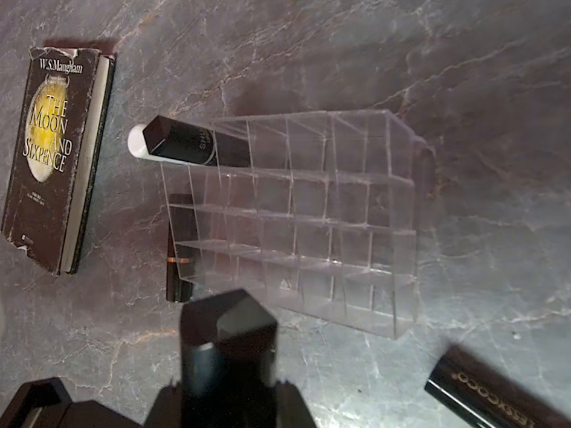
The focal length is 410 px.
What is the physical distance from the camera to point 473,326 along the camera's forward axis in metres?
0.230

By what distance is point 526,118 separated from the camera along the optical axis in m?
0.218

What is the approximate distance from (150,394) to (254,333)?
0.314m

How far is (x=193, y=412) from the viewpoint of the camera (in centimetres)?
8.2

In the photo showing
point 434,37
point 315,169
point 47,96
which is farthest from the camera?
point 47,96

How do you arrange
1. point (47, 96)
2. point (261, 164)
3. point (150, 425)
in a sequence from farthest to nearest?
point (47, 96) > point (261, 164) > point (150, 425)

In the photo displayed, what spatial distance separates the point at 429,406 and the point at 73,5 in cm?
48.5

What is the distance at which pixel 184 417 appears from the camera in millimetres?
84

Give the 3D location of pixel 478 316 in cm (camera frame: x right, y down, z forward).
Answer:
(9.5, 4.7, 22.9)

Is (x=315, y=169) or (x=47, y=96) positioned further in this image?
(x=47, y=96)

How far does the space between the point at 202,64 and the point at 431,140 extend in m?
0.187

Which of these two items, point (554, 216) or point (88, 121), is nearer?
point (554, 216)

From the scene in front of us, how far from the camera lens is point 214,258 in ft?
1.025

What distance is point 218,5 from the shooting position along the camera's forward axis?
0.314 metres

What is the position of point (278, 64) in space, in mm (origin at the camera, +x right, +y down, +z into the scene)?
(-6, -100, 286)

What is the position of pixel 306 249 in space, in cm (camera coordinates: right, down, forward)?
(1.1, 2.0, 27.4)

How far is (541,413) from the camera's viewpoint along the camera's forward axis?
218 millimetres

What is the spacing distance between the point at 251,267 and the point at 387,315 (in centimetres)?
9.6

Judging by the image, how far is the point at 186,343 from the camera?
7.7 cm

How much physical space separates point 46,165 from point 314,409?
0.346 meters

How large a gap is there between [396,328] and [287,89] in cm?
15.7

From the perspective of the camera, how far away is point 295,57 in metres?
0.280
